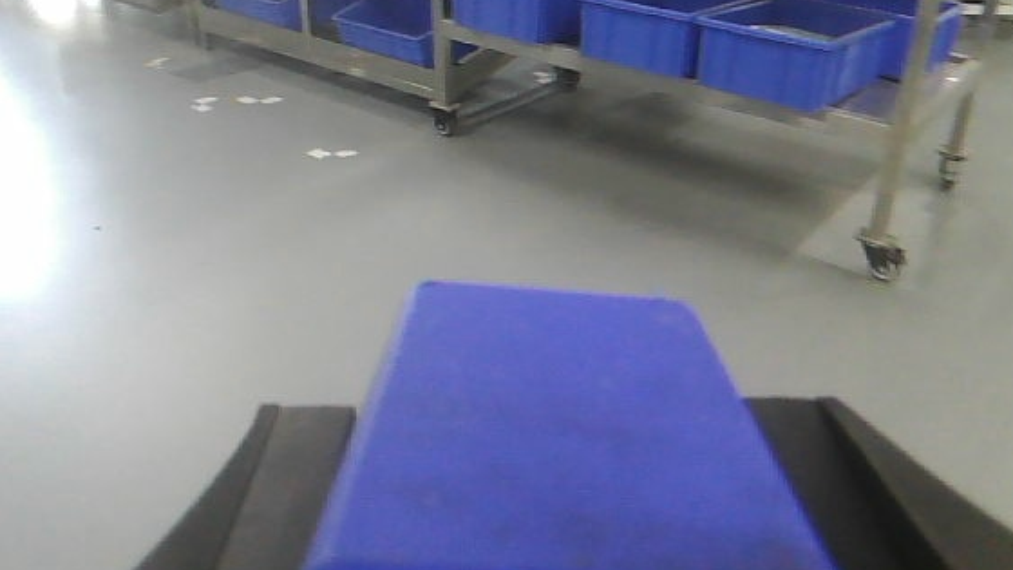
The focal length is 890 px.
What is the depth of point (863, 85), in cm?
223.3
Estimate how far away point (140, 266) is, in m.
2.093
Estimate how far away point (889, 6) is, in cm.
239.1
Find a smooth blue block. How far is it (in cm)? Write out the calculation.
Position in the image: (561, 505)
Edge pixels: (335, 483), (787, 483)
Size in pixels = 787 - 335 = 452 px
Physical size: about 4.1 cm
Depth = focal length * physical size / size in pixels = 890 * 4.1 / 452 = 8.1 cm
